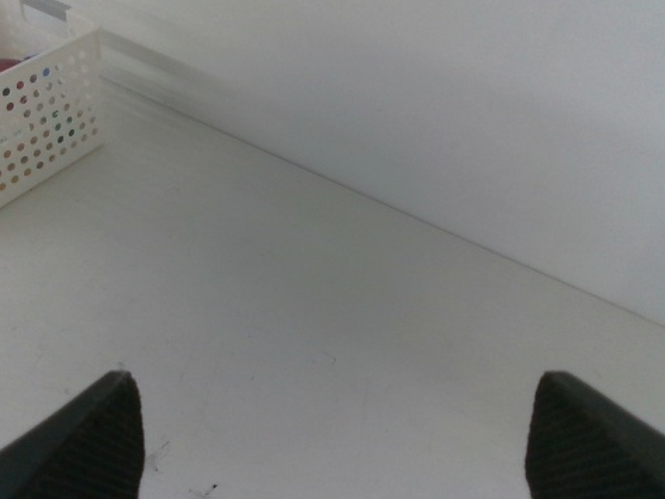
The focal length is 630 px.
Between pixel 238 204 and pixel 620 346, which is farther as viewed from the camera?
pixel 238 204

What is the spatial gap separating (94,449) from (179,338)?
1.523 ft

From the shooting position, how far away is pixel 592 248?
61.0cm

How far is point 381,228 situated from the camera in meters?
0.680

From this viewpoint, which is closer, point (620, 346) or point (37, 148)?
point (620, 346)

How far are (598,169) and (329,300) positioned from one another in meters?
0.259

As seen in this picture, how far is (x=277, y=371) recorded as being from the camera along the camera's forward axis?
535mm

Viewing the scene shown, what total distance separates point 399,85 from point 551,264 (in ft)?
0.761

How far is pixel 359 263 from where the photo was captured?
639 millimetres

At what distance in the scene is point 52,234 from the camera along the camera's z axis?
24.36 inches

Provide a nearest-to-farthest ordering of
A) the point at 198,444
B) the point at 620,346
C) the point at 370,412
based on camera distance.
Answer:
the point at 198,444 → the point at 370,412 → the point at 620,346

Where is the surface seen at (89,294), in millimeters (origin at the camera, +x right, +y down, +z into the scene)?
(-222, 41, 569)

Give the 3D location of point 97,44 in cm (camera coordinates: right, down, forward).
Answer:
(-24.0, -21.0, 64.0)

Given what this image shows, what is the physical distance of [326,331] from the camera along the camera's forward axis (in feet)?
1.876

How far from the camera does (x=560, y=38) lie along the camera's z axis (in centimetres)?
51.1

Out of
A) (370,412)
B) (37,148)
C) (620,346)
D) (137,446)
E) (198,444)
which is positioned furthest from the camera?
(37,148)

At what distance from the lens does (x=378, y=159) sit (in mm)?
672

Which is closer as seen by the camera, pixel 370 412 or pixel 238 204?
pixel 370 412

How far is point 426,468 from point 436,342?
12.4cm

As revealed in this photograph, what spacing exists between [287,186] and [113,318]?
0.832 ft

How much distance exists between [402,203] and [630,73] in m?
0.256

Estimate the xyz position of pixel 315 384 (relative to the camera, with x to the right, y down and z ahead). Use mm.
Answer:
(-14, 113, 530)

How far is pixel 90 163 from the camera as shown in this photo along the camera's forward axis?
705mm
